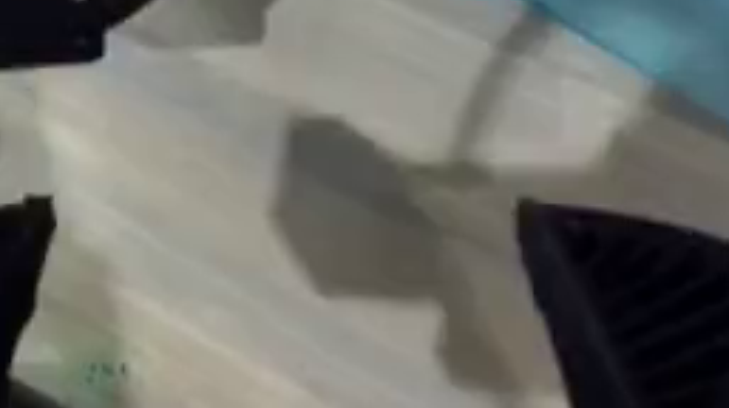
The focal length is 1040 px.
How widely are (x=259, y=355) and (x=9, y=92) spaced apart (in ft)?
0.444

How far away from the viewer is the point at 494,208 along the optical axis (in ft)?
1.100

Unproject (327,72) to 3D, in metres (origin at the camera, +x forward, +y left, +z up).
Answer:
(0.342, 0.012, 0.044)

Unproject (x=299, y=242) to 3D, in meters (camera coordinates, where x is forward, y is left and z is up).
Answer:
(0.357, 0.023, -0.013)

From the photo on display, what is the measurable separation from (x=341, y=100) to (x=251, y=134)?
0.035 meters

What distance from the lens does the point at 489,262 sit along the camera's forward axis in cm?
33.9

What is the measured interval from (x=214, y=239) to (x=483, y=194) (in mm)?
97

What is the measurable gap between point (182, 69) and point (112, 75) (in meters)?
0.029

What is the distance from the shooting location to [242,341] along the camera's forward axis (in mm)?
370

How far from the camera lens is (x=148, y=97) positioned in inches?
14.26

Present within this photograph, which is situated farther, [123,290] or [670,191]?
[123,290]

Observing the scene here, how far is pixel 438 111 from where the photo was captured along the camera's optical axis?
0.334 meters

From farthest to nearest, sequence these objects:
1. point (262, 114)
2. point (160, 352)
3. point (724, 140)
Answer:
point (160, 352)
point (262, 114)
point (724, 140)

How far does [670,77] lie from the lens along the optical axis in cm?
26.9

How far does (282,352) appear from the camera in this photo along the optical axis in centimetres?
36.7

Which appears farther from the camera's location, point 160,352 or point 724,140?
point 160,352

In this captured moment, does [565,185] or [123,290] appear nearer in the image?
[565,185]

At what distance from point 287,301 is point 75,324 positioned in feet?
0.289

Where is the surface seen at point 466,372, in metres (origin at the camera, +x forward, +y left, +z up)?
(0.349, -0.033, -0.055)

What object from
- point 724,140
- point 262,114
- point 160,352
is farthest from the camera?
point 160,352

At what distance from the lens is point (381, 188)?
1.132 feet

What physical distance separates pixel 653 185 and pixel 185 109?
15.6cm

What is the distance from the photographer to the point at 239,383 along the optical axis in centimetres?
37.4
